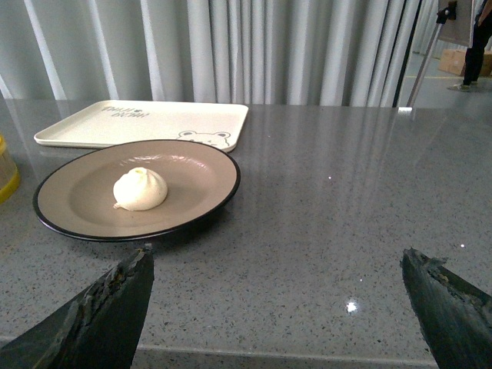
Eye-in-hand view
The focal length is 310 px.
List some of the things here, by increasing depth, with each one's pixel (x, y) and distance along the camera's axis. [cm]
brown plate: [76, 201]; 33.8 cm
yellow jar: [9, 174]; 41.7 cm
cream plastic tray: [104, 124]; 65.3 cm
grey curtain: [323, 52]; 75.5 cm

